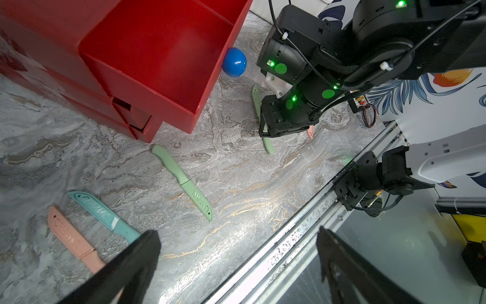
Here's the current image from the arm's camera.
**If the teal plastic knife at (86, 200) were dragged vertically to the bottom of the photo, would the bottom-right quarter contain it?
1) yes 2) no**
2) no

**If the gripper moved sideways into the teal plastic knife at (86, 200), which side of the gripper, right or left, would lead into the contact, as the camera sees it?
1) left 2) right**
1) left

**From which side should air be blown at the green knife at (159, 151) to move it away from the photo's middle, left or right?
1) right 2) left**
1) right

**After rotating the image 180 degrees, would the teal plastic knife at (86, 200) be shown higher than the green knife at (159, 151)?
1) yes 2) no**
1) yes

